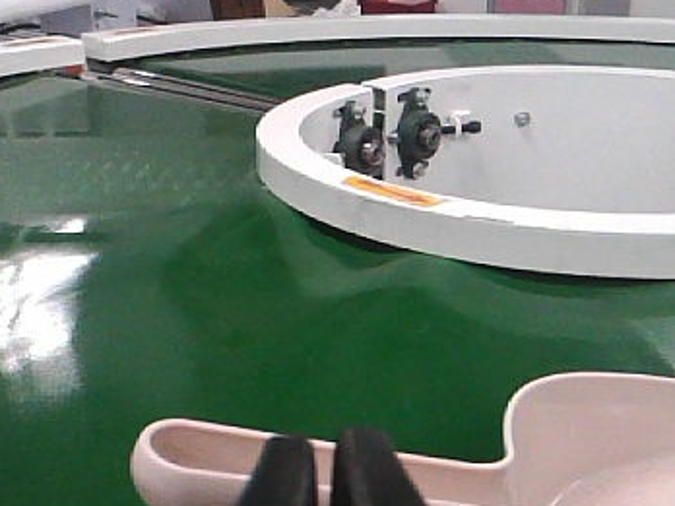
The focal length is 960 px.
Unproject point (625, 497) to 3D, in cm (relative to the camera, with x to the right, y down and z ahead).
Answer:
(12.1, 10.3, 40.8)

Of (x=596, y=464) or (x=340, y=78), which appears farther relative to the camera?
(x=340, y=78)

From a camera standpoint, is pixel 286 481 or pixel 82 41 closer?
pixel 286 481

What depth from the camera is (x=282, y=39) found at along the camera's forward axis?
1608 mm

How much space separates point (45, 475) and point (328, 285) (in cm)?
25.1

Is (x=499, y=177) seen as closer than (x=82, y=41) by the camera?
Yes

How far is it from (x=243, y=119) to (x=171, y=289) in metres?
0.489

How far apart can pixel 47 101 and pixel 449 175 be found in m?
0.496

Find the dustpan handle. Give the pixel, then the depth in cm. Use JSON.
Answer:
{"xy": [218, 470], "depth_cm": 28.7}

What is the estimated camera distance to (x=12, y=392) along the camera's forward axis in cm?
49.1

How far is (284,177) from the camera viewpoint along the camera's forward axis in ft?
2.510

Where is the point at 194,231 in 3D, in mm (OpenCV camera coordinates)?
(-108, -16, 723)

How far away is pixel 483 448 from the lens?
0.446m

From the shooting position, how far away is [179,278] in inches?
25.07

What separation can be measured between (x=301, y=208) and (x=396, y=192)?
0.089 m

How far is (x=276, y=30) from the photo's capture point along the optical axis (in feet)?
5.257

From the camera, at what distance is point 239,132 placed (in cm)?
101.3

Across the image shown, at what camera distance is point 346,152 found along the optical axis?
39.59 inches
